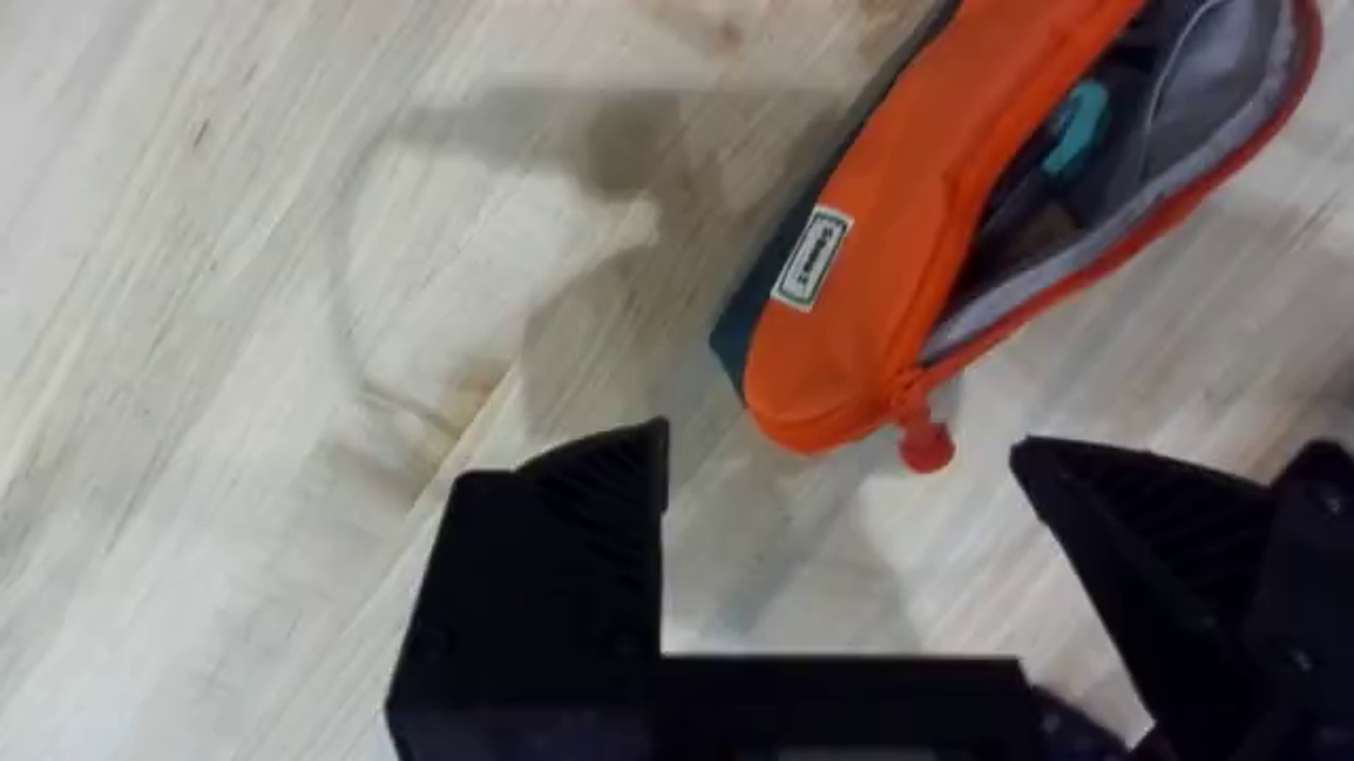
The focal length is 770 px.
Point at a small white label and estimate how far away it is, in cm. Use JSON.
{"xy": [807, 256], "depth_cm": 28.0}
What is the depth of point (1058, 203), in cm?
29.3
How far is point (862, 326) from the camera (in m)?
0.249
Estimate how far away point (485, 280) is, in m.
0.315
